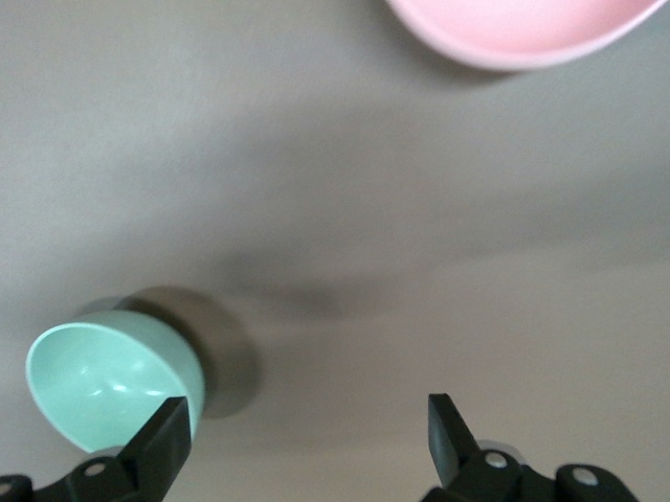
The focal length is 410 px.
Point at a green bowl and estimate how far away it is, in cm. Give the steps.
Position in the image: (103, 368)
Edges: (31, 391), (199, 366)
Span in the image = √((199 - 31)² + (391 - 366)²) = 170 px
Actual span ≈ 13.7 cm
Depth = focal length · actual span / span in the image = 410 · 13.7 / 170 = 33.0 cm
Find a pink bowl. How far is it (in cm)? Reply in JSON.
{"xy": [487, 33], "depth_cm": 19.6}
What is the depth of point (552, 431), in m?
0.31
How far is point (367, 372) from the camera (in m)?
0.32
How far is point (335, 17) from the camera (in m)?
0.22
